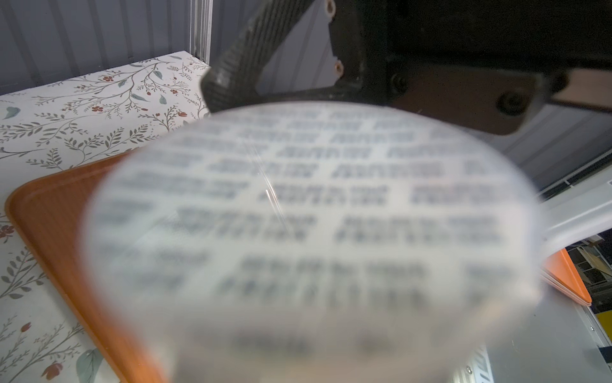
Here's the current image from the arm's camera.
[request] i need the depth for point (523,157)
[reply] approx. 54.7cm
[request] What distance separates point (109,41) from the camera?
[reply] approx. 42.3cm
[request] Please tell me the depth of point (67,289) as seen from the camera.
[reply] approx. 21.9cm
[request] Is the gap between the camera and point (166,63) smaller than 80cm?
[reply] yes
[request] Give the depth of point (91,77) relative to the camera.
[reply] approx. 40.4cm
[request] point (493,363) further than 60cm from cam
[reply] no
